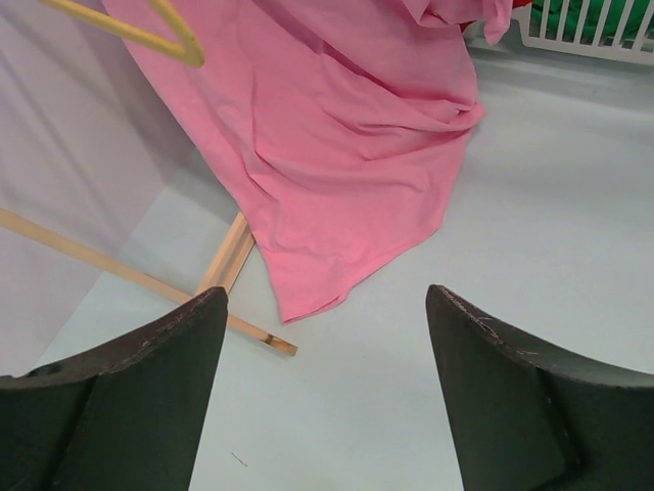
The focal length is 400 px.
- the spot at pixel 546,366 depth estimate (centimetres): 8
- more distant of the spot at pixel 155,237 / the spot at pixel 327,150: spot at pixel 155,237
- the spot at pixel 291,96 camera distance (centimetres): 54
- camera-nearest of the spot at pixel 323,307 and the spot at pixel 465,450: spot at pixel 465,450
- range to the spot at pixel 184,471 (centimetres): 11
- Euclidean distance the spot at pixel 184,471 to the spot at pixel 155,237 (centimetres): 59
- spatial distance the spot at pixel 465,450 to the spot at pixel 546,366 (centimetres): 5
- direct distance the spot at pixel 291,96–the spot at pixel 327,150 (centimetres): 9
